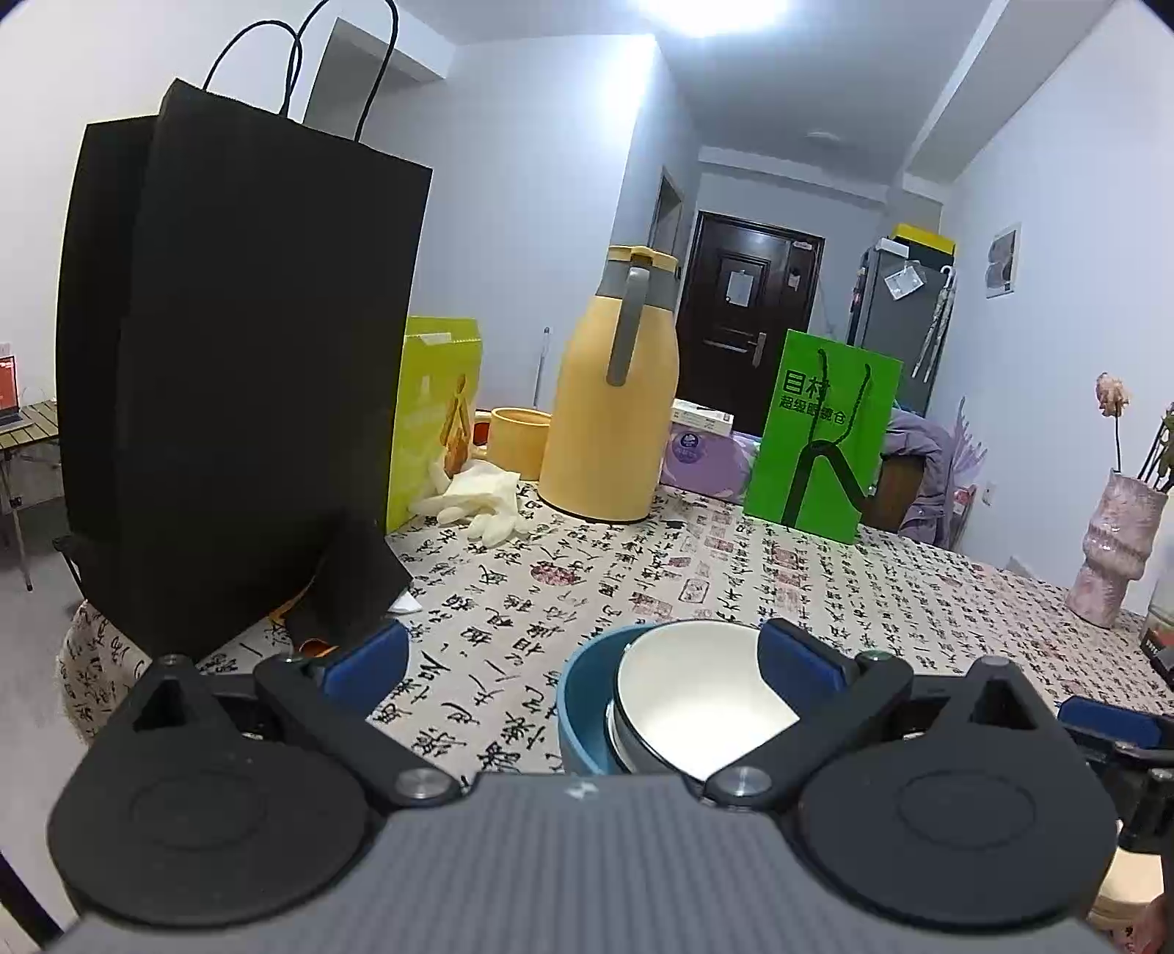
Q: If you stretched a string from the tall yellow plastic jug at (621, 362) straight to the green paper bag at (833, 392), how long would it be? I need it in cm.
A: 34 cm.
Q: If you stretched a string from the white bowl at (695, 704) straight to the yellow mug at (519, 432), how long would it be? I need it in cm.
A: 51 cm.
Q: Can I get the width of the tall yellow plastic jug at (621, 362)? I need it in cm.
A: 14 cm.
Q: Please estimate the real-world length of the tall yellow plastic jug at (621, 362), taking its longest visible dimension. I need it in cm.
A: 32 cm.
Q: Of the yellow mug at (519, 432) and the white bowl at (695, 704), which lies nearer to the camera?
A: The white bowl.
Q: I'd like to know which is nearer the camera: the tall yellow plastic jug at (621, 362) or the green paper bag at (833, 392).
A: The tall yellow plastic jug.
